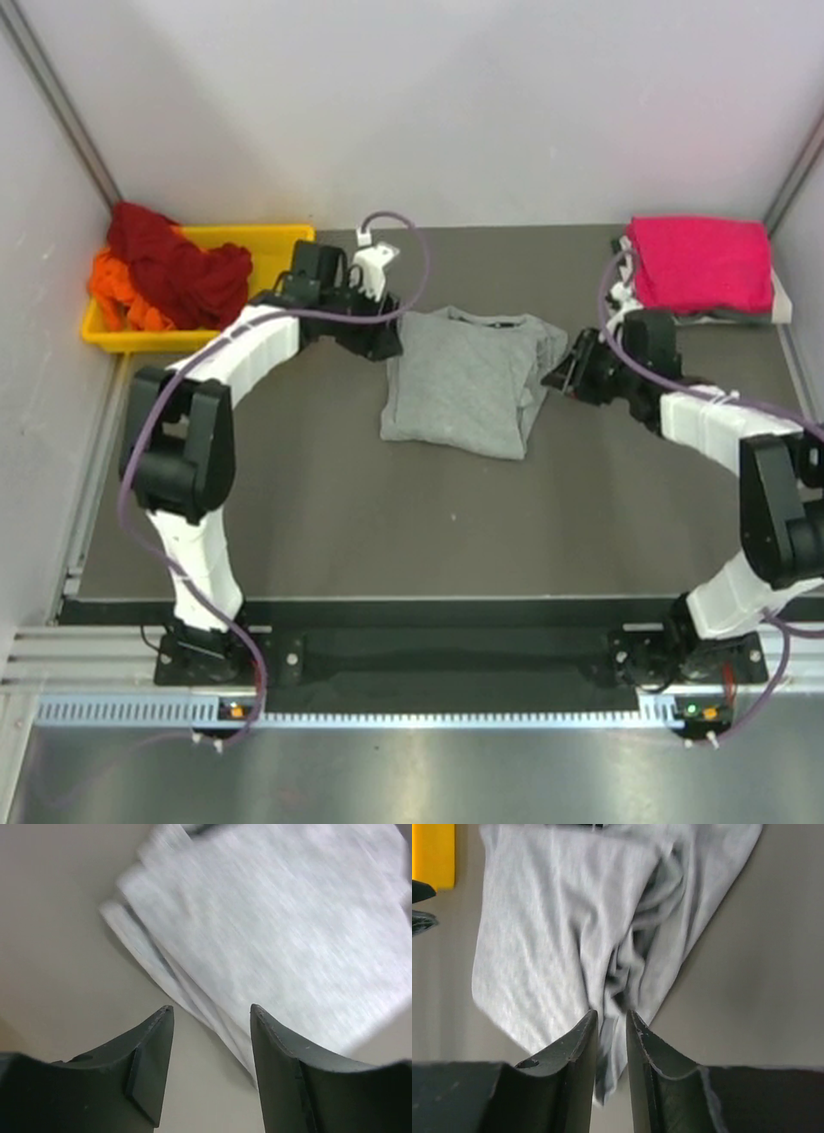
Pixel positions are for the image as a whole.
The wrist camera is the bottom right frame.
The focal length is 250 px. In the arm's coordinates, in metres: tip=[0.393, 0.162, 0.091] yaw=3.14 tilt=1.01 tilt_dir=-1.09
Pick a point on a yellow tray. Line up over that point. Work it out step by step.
Yellow tray: pixel (433, 856)
Where the gripper would land: (666, 1004)
Error right in the image: about -0.368 m
Error up in the image: about 0.203 m
Image right, in the arm's axes = (cos(yaw), sin(yaw)) = (cos(3.14), sin(3.14)) = (-1.000, 0.002)
Image up, in the arm's axes = (-sin(yaw), cos(yaw)) = (-0.002, -1.000)
Move = error right * image right + error up * image up = -0.368 * (-1.000, 0.002) + 0.203 * (-0.002, -1.000) = (0.368, -0.204) m
Goal = tip + move = (0.393, 0.162) + (0.368, -0.204) = (0.761, -0.042) m
Distance to move = sqrt(0.368^2 + (-0.204)^2) = 0.421 m
Lined up already (within 0.02 m)? 0.421 >= 0.02, so no
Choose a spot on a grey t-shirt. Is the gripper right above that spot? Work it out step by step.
Grey t-shirt: pixel (540, 934)
Where the gripper would land: (666, 1004)
Error right in the image: about -0.102 m
Error up in the image: about 0.061 m
Image right, in the arm's axes = (cos(yaw), sin(yaw)) = (cos(3.14), sin(3.14)) = (-1.000, 0.002)
Image up, in the arm's axes = (-sin(yaw), cos(yaw)) = (-0.002, -1.000)
Move = error right * image right + error up * image up = -0.102 * (-1.000, 0.002) + 0.061 * (-0.002, -1.000) = (0.102, -0.061) m
Goal = tip + move = (0.393, 0.162) + (0.102, -0.061) = (0.495, 0.101) m
Distance to move = sqrt(0.102^2 + (-0.061)^2) = 0.119 m
Lined up (within 0.02 m)? 0.119 >= 0.02, so no
